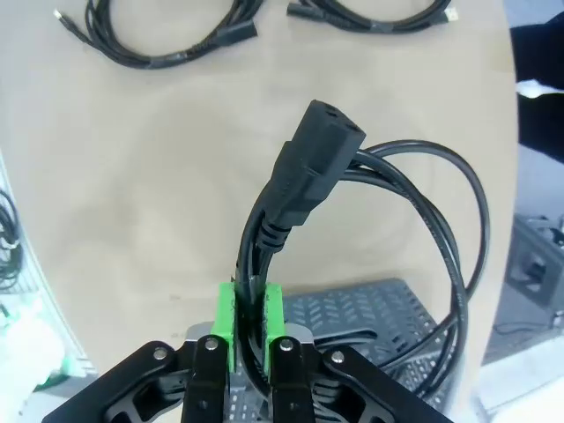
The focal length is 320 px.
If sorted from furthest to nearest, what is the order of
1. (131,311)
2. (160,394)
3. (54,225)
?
(131,311) → (54,225) → (160,394)

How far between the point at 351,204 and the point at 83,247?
30.1cm

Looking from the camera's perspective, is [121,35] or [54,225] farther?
[54,225]

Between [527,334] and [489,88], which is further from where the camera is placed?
[527,334]

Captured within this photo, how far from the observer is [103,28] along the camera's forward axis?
230mm

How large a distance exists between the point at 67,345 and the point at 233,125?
25.35 inches

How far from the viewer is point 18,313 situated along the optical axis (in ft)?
1.715

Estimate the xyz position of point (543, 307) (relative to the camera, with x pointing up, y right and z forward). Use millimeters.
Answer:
(-368, 1097, 988)

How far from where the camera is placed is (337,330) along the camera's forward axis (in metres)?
0.274

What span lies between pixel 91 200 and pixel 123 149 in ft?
0.235

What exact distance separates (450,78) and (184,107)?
253 mm

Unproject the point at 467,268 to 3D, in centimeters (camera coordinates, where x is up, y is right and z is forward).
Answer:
(-5.7, 22.1, 33.5)

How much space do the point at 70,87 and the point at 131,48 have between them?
0.080 m

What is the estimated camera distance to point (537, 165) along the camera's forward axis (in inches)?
43.85

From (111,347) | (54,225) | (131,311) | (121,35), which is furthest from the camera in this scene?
(111,347)

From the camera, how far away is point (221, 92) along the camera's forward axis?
0.267m

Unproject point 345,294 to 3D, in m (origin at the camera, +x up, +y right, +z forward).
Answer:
(-0.078, 0.066, 0.326)

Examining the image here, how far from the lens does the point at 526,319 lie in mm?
1431

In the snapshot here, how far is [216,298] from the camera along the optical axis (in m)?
0.345

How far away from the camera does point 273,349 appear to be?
100mm

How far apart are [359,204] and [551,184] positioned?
58.31 inches

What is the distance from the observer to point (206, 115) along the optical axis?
27.4cm

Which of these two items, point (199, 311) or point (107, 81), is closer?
point (107, 81)
